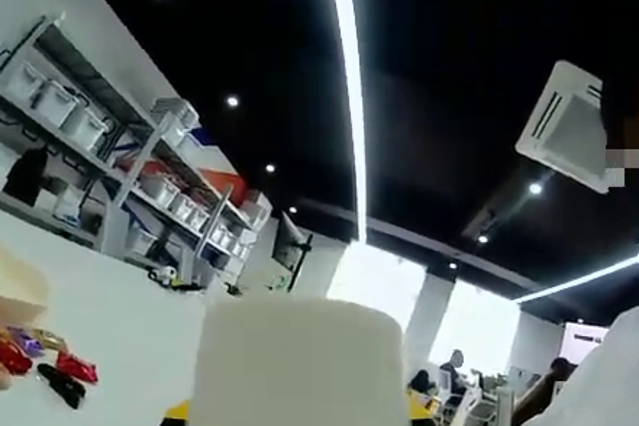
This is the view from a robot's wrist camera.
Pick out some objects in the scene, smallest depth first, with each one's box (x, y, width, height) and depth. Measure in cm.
- black object: [38, 364, 47, 45]; 17.7 cm
- red snack packet: [55, 352, 44, 32]; 21.3 cm
- white storage bin: [61, 106, 48, 45]; 162.7 cm
- white storage bin: [141, 175, 39, 34]; 278.3 cm
- white storage bin: [128, 226, 28, 29]; 278.7 cm
- white storage bin: [170, 193, 26, 30]; 308.3 cm

